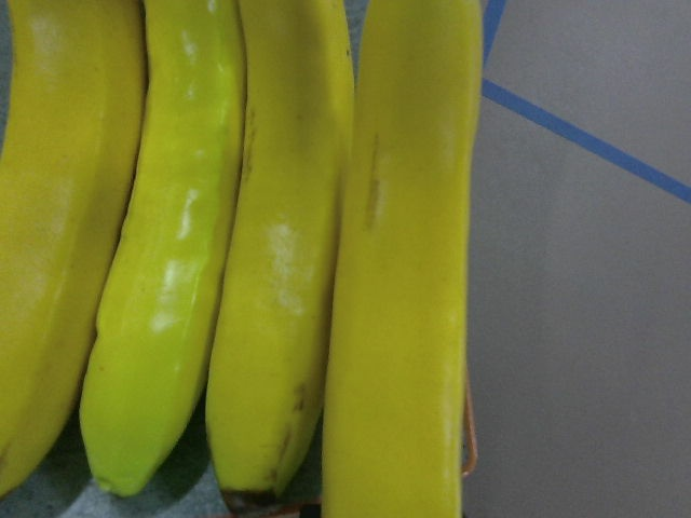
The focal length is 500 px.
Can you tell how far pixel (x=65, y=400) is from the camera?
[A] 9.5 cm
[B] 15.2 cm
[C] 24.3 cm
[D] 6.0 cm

[B]

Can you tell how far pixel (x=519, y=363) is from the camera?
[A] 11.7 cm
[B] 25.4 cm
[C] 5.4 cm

[B]

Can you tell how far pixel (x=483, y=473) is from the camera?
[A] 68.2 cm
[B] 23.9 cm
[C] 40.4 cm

[B]

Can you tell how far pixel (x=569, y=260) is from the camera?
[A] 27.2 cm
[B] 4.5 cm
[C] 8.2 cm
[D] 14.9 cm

[A]

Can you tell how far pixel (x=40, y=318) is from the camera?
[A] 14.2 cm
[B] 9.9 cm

[A]

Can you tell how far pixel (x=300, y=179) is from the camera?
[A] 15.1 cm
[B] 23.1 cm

[A]

